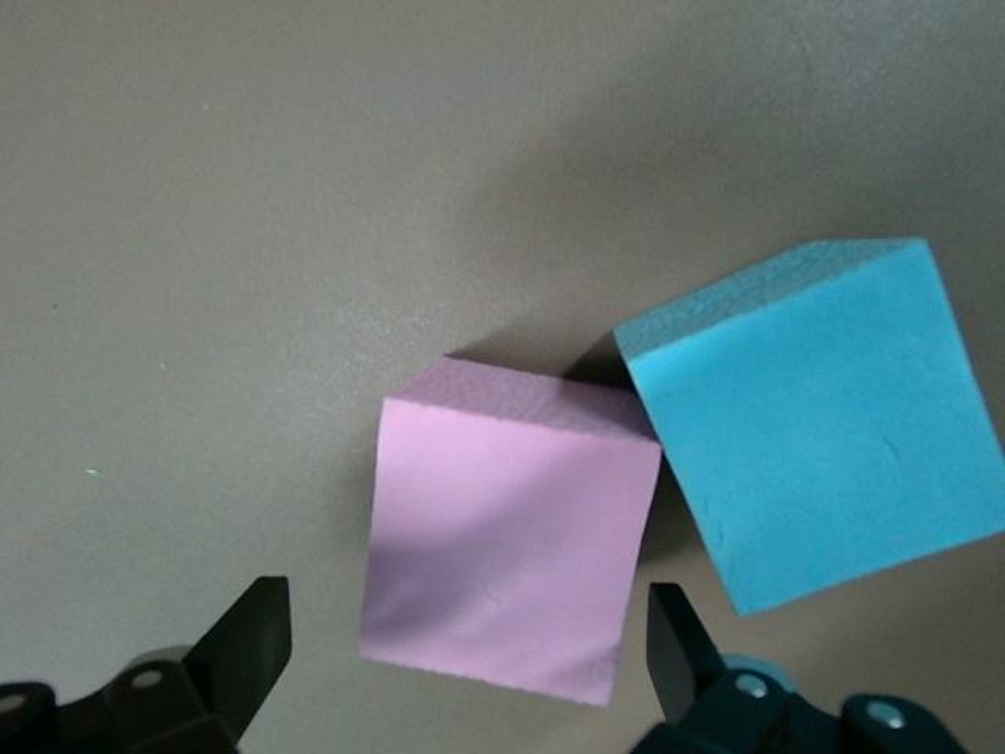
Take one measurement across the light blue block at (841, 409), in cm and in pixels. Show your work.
Actual size ≈ 5.8 cm
Opposite edges: (675, 468), (968, 365)
Size in pixels = √((968 − 675)² + (468 − 365)²) = 311 px
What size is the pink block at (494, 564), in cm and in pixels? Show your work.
Actual size ≈ 7.7 cm
Opposite edges: (471, 677), (533, 376)
Size in pixels = √((533 − 471)² + (677 − 376)²) = 307 px
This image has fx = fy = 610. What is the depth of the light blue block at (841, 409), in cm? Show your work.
Distance from the camera = focal length × actual size / size in pixels = 610 × 5.8 / 311 = 11.4 cm
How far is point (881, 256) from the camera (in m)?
0.113
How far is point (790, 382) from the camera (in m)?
0.118
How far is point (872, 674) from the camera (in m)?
0.191
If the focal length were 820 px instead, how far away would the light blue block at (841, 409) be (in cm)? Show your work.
Distance from the camera = focal length × actual size / size in pixels = 820 × 5.8 / 311 = 15.3 cm
